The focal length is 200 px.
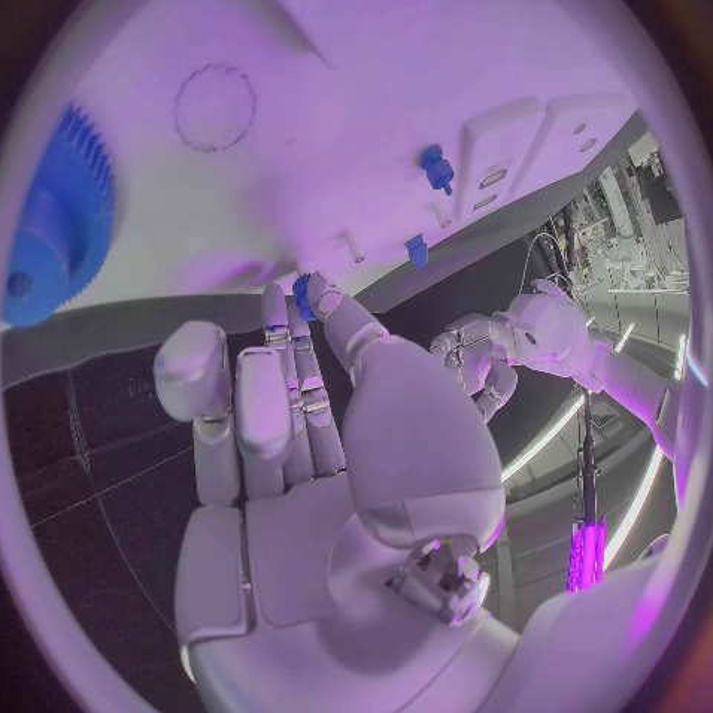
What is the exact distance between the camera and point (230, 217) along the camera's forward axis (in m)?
0.07

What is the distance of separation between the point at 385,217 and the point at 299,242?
0.07 metres

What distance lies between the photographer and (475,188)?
0.12m

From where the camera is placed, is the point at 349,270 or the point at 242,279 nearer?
the point at 242,279

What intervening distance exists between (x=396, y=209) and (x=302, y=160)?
87 mm

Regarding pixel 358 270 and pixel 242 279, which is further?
pixel 358 270

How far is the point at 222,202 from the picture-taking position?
61 millimetres

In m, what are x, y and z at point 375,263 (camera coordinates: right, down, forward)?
(0.021, -0.084, 0.219)

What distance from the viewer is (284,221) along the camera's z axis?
9.3 centimetres

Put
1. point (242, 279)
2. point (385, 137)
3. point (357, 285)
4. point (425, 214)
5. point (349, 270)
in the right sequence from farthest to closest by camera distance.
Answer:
1. point (357, 285)
2. point (349, 270)
3. point (425, 214)
4. point (242, 279)
5. point (385, 137)

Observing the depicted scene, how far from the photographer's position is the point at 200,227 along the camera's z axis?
0.211 feet

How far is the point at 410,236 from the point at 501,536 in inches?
112.88

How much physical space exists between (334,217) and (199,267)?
0.08 metres

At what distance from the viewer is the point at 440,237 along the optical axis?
0.23 meters

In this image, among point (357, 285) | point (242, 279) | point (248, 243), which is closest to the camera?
point (248, 243)

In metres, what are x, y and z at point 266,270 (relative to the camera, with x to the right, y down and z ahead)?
(-0.063, -0.048, 0.128)

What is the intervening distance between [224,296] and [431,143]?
15.5cm

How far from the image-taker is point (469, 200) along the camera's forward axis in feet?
0.45

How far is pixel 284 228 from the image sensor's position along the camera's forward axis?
98 millimetres

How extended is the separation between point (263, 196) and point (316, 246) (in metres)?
0.06

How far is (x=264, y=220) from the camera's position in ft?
0.28

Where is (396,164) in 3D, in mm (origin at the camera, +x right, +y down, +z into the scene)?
(21, -81, 87)
